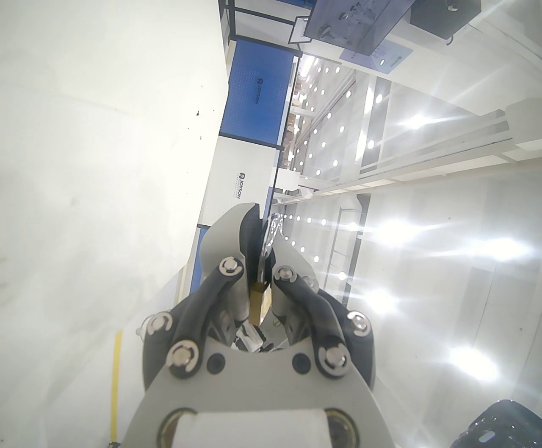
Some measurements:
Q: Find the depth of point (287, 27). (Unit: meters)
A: roughly 2.14 m
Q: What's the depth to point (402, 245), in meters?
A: roughly 3.85 m
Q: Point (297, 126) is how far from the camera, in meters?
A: roughly 8.60 m
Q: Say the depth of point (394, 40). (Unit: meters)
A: roughly 2.12 m
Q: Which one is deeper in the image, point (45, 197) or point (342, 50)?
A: point (342, 50)
